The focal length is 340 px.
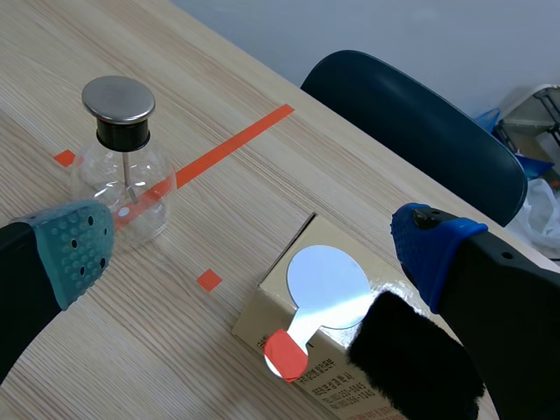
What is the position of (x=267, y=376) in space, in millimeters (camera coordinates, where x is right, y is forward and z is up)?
(-16, 308, -152)

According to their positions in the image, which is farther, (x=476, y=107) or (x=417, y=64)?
(x=476, y=107)

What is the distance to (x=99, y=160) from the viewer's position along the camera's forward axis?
0.280 meters

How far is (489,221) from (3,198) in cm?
64.2

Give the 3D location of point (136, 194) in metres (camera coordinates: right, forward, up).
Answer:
(-0.129, 0.296, 0.012)

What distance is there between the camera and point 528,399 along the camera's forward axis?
0.064 m

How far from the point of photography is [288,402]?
299 millimetres

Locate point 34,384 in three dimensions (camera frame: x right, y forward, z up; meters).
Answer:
(-0.190, 0.256, -0.134)

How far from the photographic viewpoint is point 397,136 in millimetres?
603

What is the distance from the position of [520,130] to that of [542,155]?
0.188 m

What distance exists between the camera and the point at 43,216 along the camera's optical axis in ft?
0.286

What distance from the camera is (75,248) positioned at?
94 mm

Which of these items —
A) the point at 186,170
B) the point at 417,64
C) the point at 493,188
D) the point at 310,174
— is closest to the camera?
the point at 186,170

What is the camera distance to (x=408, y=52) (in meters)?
1.287

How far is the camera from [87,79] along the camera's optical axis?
1.551 feet

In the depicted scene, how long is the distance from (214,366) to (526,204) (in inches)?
82.09

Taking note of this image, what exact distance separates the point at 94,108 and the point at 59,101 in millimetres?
261

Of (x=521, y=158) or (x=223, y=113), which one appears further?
(x=521, y=158)

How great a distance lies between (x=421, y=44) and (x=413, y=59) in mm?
59

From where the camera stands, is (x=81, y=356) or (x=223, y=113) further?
(x=223, y=113)

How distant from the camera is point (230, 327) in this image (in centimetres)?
32.5

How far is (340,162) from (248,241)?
0.704 ft

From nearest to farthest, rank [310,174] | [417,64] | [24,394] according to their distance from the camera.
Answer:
[24,394], [310,174], [417,64]
